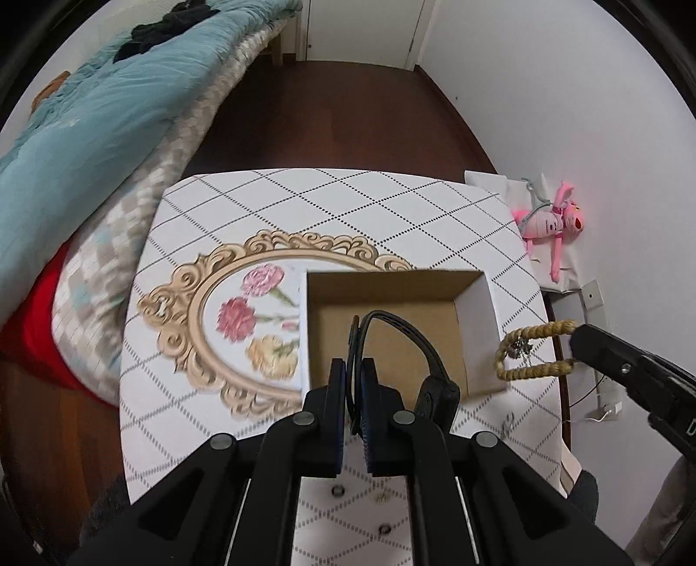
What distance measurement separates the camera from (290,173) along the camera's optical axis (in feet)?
1.16

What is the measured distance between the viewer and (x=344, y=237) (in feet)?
1.06

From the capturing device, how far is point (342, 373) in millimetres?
112

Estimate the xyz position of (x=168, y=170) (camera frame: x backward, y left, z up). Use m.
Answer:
(-0.354, 0.322, 0.222)

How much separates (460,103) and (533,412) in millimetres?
1630

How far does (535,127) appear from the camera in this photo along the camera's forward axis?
69.5 cm

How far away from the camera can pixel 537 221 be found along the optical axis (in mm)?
669

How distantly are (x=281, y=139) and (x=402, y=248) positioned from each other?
39.85 inches

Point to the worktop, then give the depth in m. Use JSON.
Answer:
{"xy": [390, 204], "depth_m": 0.353}

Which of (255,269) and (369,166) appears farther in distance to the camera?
(369,166)

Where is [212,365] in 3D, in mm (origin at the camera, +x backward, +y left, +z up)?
(-245, 143, -73)

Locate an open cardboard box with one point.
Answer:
(386, 330)

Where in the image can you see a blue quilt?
(86, 114)

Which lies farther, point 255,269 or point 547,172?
point 547,172

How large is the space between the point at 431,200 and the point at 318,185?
0.546 ft

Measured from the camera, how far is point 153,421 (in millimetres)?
208

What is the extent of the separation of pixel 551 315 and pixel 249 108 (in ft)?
5.60

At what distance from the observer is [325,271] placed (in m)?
0.23

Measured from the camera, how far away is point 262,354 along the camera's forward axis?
258 millimetres

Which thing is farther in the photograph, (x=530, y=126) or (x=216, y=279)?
(x=530, y=126)
